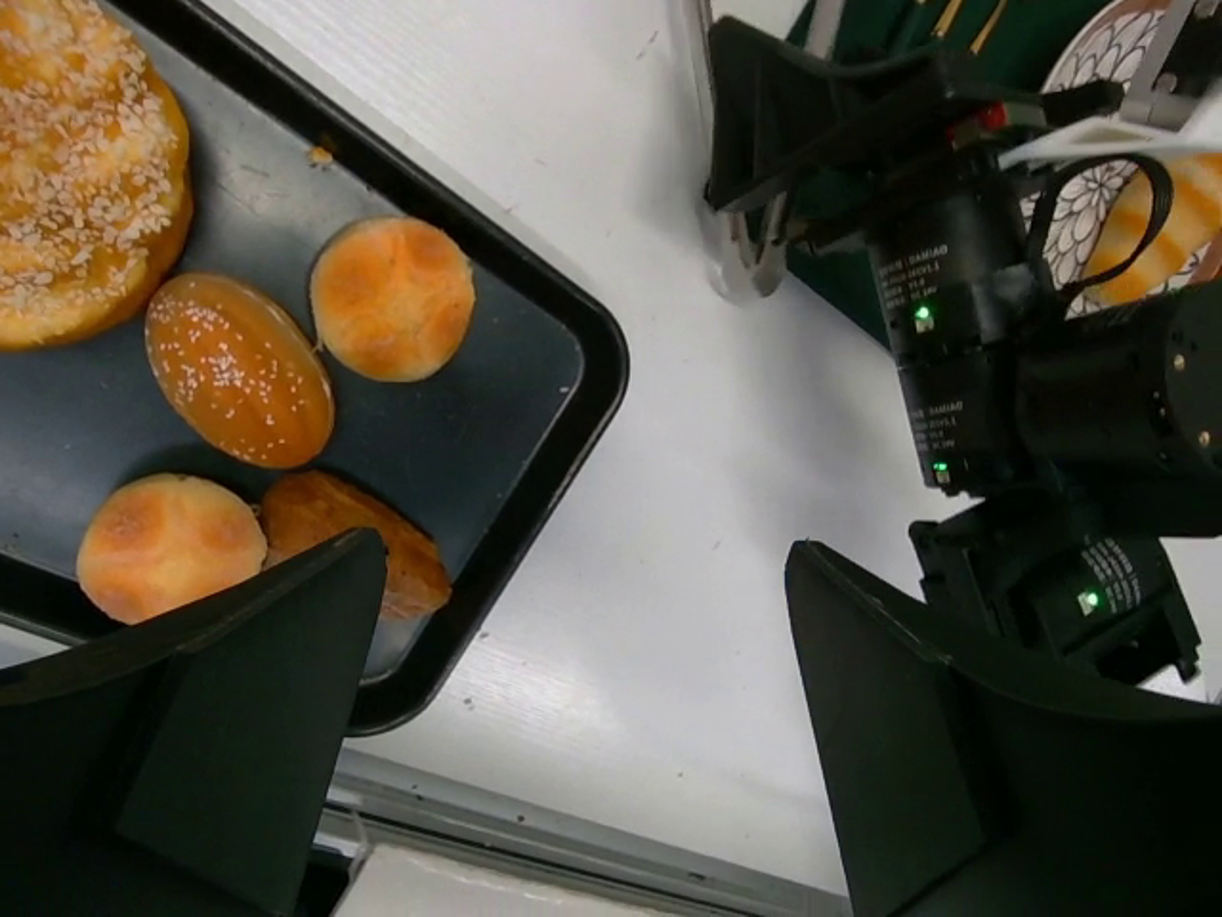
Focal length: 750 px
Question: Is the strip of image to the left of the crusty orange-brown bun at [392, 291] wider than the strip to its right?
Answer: no

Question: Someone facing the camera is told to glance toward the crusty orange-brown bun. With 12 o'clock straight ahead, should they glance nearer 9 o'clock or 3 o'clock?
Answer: 3 o'clock

